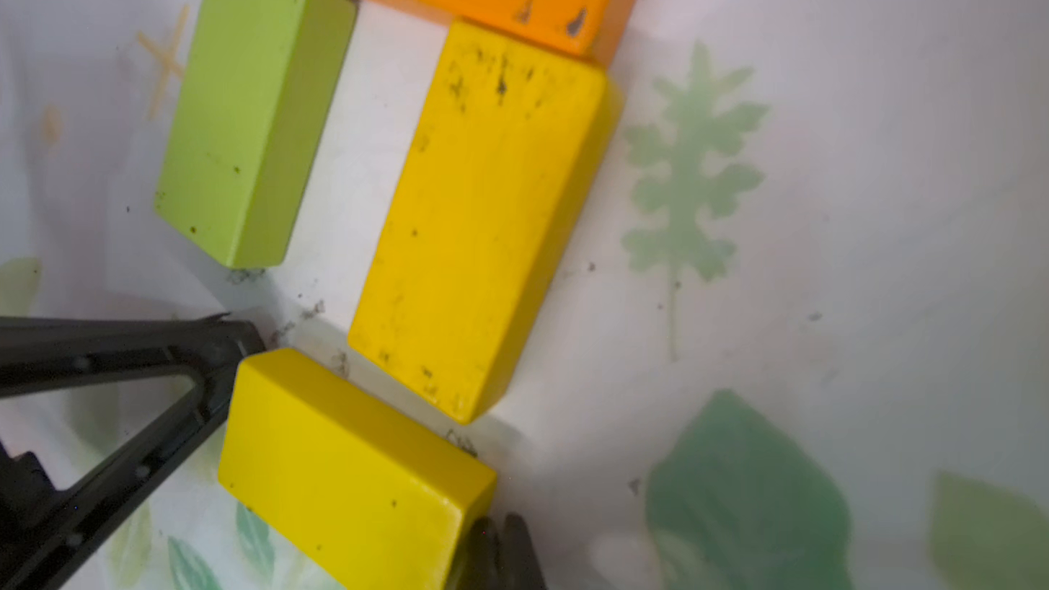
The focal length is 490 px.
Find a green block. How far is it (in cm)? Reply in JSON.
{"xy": [272, 37], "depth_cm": 9.7}
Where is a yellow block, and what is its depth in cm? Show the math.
Pixel: (521, 109)
Edges: (424, 397), (542, 49)
Span in the image = √((542 − 424)² + (397 − 49)²) = 367 px
True span ≈ 5.8 cm
Distance from the camera = focal length × true span / span in the image = 490 × 5.8 / 367 = 7.7 cm
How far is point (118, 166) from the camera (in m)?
0.144
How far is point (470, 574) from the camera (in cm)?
7.7
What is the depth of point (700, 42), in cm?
7.8
